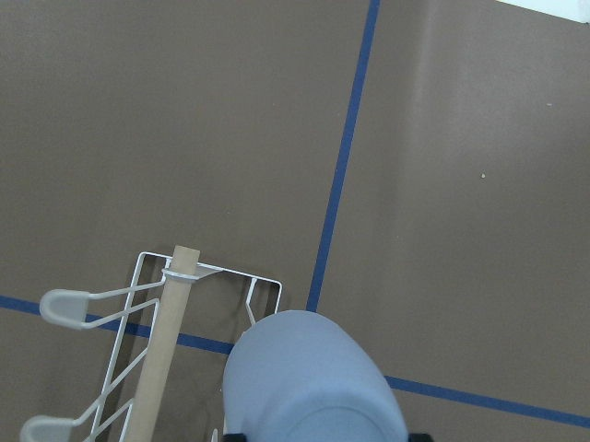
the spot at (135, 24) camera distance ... 40.6 centimeters
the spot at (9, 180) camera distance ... 38.6 centimeters
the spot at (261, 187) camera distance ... 40.1 centimeters
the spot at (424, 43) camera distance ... 42.5 centimeters
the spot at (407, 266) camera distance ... 40.6 centimeters
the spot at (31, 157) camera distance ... 38.9 centimeters
